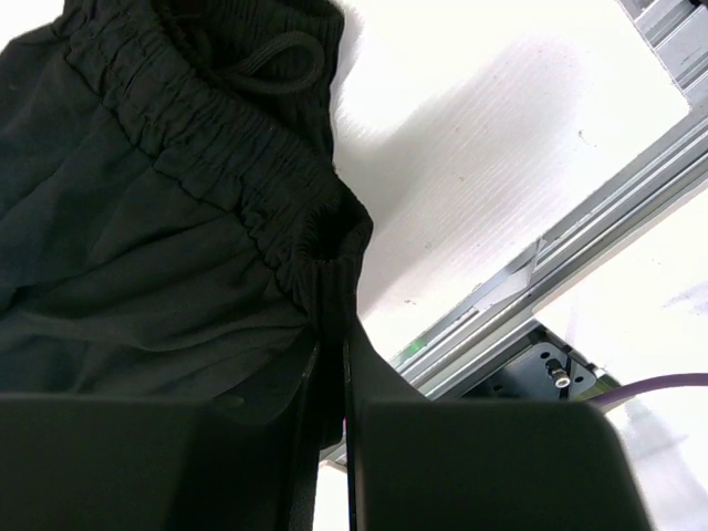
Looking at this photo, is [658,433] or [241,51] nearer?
[241,51]

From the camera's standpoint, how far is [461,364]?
1.012 feet

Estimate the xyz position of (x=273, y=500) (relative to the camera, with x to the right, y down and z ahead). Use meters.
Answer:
(-0.012, 0.034, 0.064)

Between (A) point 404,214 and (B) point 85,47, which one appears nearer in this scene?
(B) point 85,47

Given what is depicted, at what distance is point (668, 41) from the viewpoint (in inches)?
7.90

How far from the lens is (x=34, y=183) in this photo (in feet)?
0.622

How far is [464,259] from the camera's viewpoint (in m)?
0.247

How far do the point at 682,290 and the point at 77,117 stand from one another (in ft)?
1.100

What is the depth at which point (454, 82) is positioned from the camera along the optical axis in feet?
0.625

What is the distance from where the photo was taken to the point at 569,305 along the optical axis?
10.39 inches

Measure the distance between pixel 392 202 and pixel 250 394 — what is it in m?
0.160

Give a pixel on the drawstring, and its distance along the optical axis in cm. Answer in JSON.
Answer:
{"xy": [266, 56], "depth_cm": 17.9}

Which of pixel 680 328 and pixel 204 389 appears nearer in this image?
pixel 204 389

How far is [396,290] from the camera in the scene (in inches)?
10.15

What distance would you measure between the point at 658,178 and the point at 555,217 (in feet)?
0.215

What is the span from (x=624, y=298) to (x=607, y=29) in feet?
0.508

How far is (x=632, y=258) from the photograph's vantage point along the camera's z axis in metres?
0.246

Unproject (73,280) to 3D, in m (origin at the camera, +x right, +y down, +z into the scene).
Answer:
(-0.140, 0.004, 0.214)

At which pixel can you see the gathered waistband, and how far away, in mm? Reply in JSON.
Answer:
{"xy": [221, 156], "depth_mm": 191}
